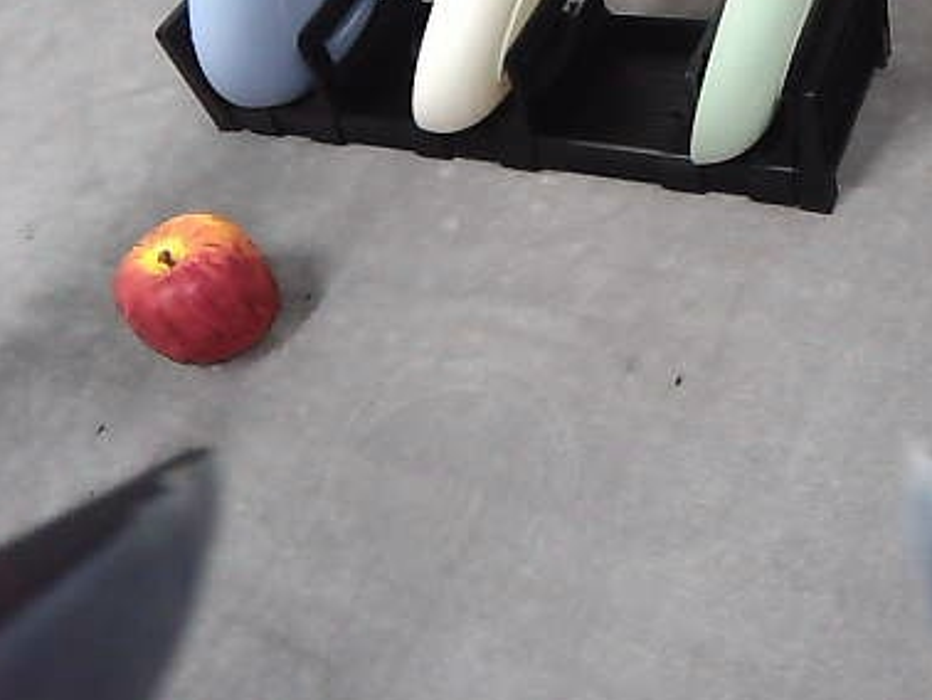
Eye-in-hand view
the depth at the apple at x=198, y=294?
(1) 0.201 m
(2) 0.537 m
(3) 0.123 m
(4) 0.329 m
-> 2
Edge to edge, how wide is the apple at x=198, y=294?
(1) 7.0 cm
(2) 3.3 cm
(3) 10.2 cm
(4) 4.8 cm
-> 1
